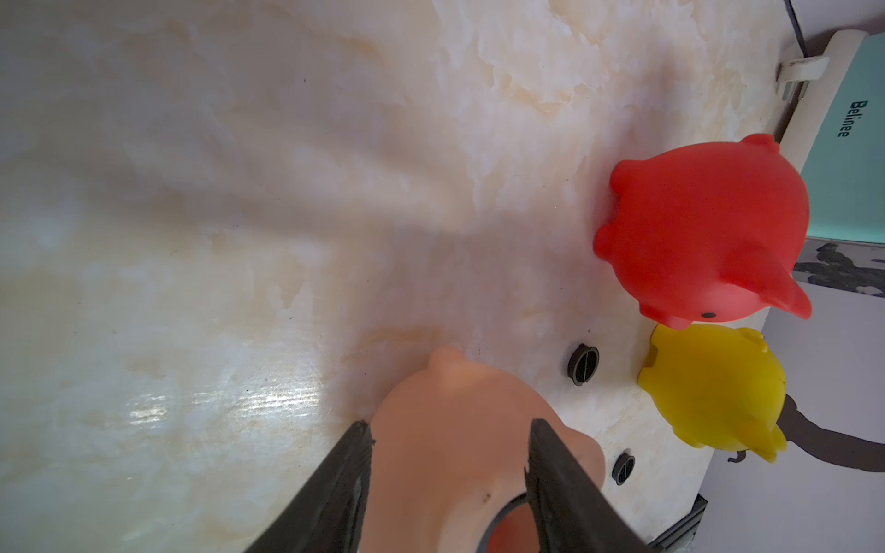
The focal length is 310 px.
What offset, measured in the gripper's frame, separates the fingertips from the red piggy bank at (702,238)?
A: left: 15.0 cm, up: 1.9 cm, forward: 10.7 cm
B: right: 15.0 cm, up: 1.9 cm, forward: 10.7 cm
B

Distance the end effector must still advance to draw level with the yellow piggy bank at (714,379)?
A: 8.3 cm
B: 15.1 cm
B

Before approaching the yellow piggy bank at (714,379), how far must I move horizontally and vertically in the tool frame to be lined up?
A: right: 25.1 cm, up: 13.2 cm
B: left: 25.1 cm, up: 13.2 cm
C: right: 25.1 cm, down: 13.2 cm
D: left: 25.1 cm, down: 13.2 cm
C

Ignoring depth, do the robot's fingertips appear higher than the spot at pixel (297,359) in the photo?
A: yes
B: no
B

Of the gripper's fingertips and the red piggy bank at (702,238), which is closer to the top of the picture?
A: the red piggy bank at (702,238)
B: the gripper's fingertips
A

